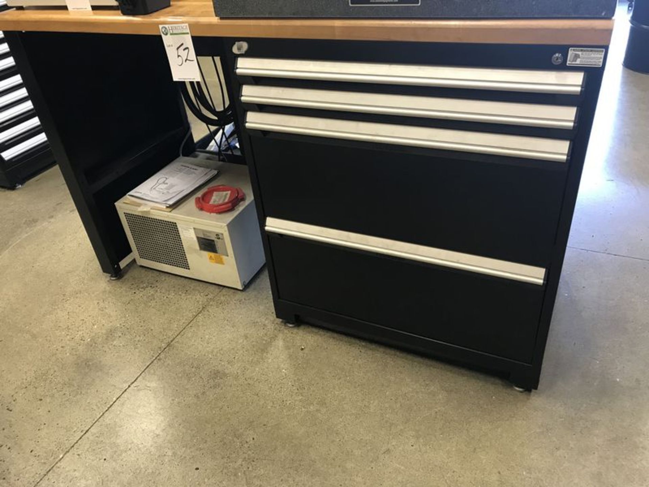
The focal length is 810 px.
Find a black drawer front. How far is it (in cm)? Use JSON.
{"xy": [422, 209], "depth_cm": 183.1}
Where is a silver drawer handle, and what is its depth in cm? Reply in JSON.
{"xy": [414, 75], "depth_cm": 165.8}
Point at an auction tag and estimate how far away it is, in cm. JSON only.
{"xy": [179, 52], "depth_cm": 183.7}
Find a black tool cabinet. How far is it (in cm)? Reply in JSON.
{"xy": [417, 187], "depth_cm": 180.3}
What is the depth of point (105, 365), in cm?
224.2
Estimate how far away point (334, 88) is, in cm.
176.4
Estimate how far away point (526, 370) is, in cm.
199.3
